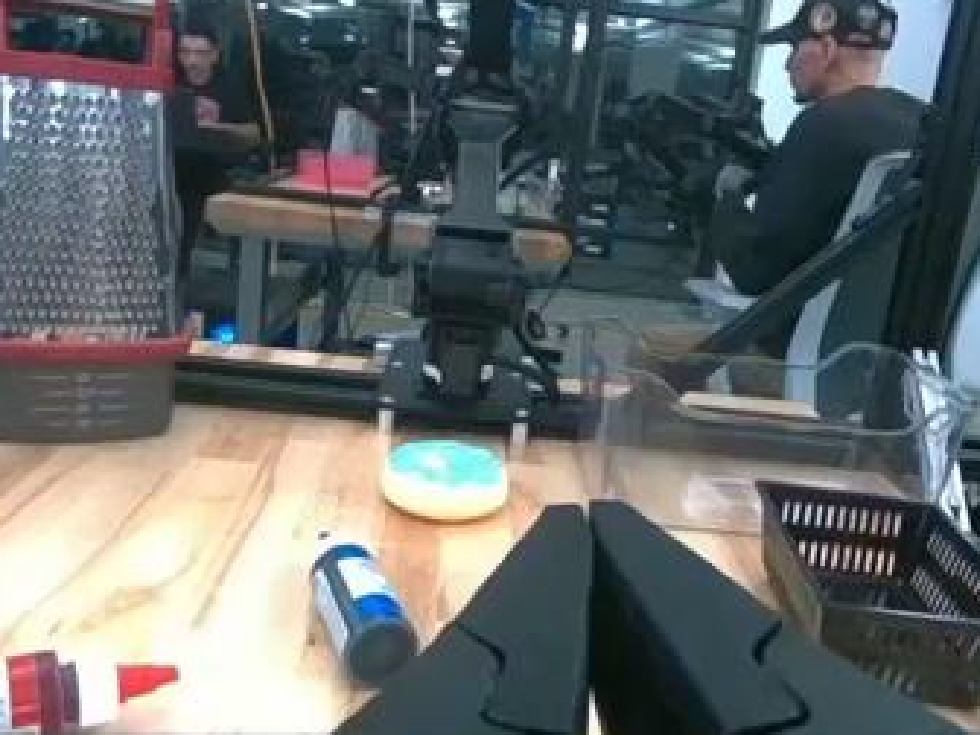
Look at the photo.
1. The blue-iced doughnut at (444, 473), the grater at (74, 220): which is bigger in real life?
The grater
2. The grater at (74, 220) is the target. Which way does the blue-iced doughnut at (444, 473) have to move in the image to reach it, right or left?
Left
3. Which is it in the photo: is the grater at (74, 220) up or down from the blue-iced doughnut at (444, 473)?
Up
